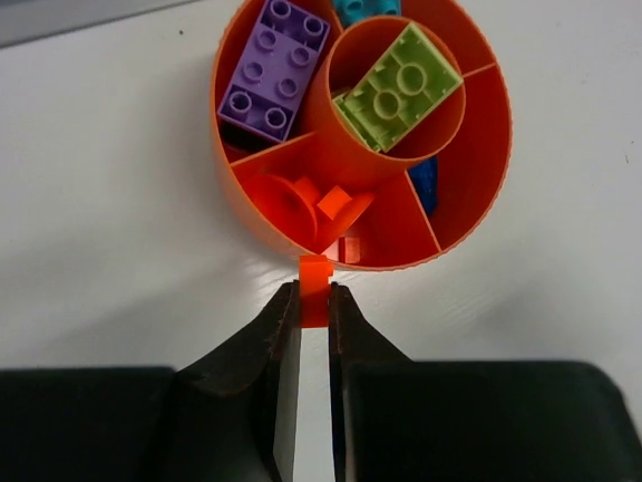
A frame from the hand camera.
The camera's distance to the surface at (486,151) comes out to 0.235 m.
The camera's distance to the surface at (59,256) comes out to 0.248 m.
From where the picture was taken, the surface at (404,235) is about 0.226 m away.
